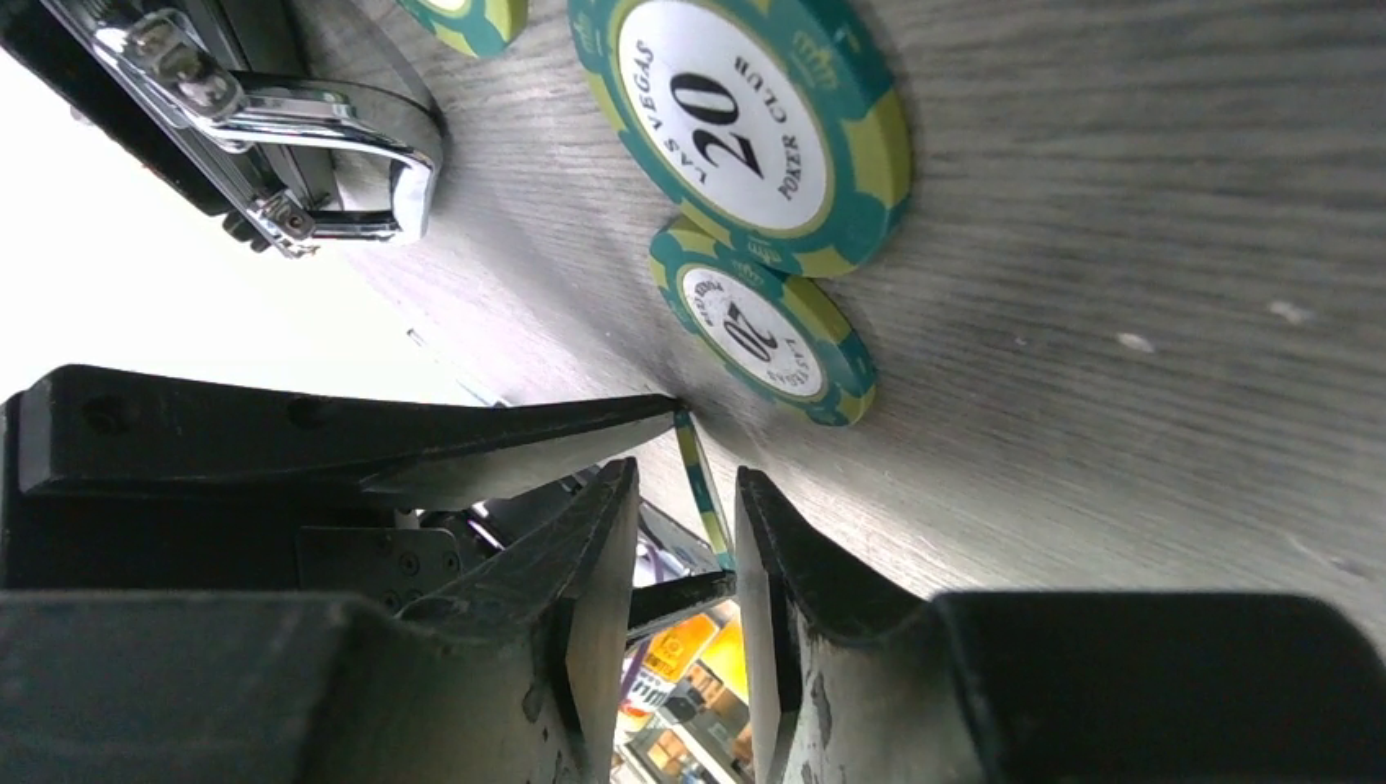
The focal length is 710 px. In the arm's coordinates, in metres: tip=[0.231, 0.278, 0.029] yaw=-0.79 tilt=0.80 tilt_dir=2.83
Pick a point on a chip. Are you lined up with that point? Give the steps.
Chip: at (757, 311)
Going straight down, the gripper lands at: (735, 418)
Offset right in the image ≈ 0.003 m
Offset up in the image ≈ 0.059 m
Image right, in the arm's axes = (cos(yaw), sin(yaw)) = (cos(-0.79), sin(-0.79)) = (0.704, -0.710)
Image up, in the arm's axes = (-sin(yaw), cos(yaw)) = (0.710, 0.704)
Move = offset right × image right + offset up × image up = 0.003 × (0.704, -0.710) + 0.059 × (0.710, 0.704) = (0.044, 0.039) m
New position = tip + move = (0.231, 0.278) + (0.044, 0.039) = (0.275, 0.317) m
Length of the move = √(0.044² + 0.039²) = 0.059 m
Lined up (within 0.02 m)? 0.059 ≥ 0.02, so no
